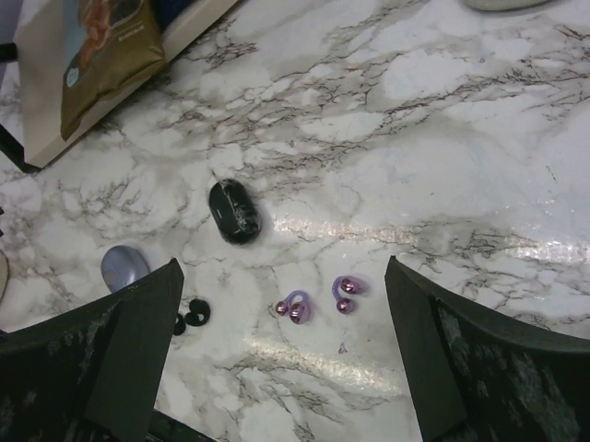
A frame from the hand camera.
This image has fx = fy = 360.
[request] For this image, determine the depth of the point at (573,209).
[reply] 0.227m or so.
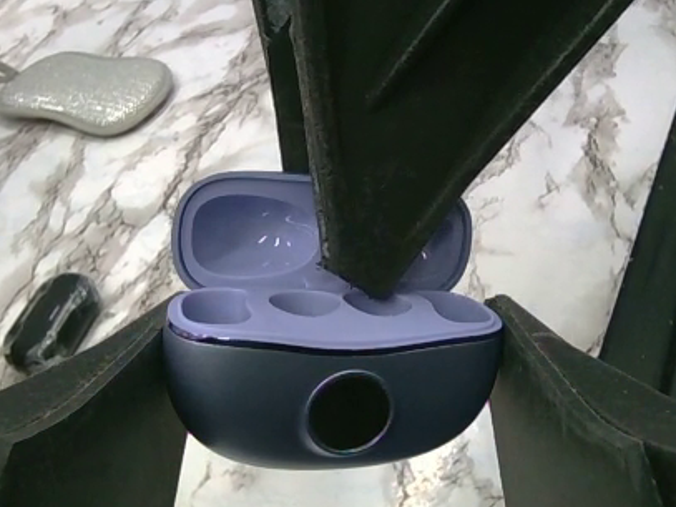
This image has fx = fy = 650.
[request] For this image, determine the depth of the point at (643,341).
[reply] 0.344m or so.
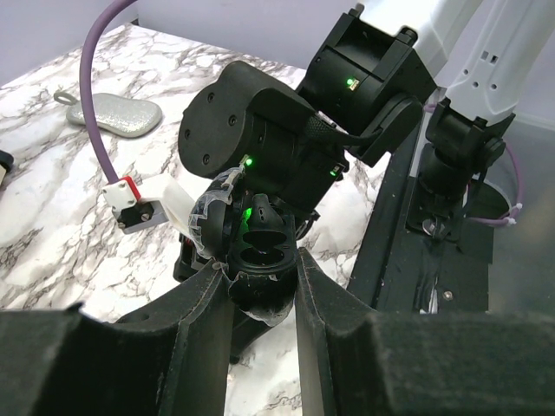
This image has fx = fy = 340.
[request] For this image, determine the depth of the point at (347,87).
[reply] 0.225m or so.
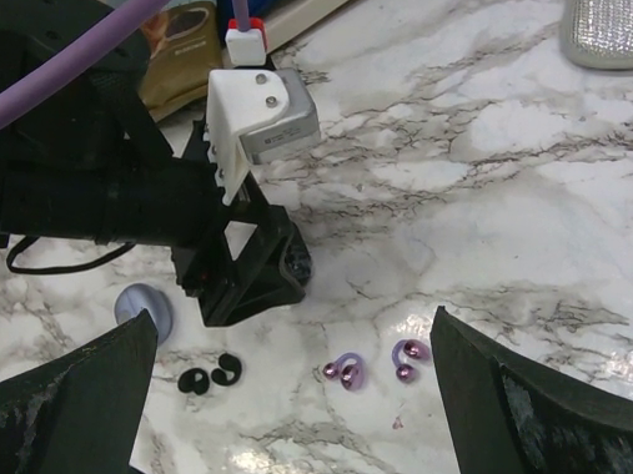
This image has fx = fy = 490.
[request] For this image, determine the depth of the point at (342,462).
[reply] 0.330m or so.
